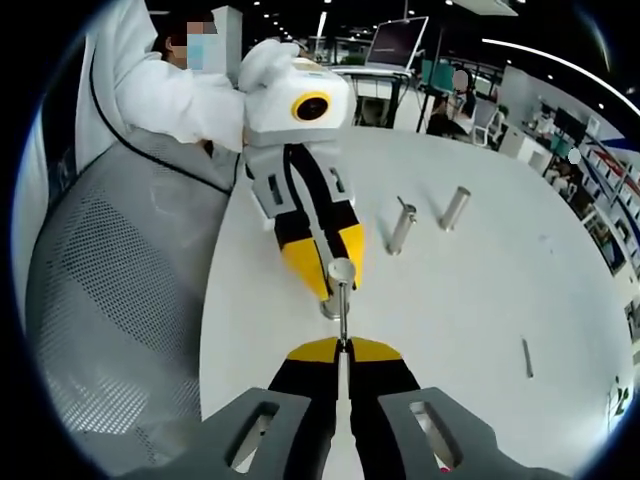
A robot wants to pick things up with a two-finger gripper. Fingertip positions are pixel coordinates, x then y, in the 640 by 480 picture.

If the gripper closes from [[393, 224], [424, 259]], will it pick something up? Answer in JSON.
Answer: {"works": false, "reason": "finger_hits_object"}

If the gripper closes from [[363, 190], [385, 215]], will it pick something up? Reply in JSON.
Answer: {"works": false, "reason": "finger_hits_object"}

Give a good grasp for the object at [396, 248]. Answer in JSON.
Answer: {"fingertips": [[375, 220], [425, 238]]}

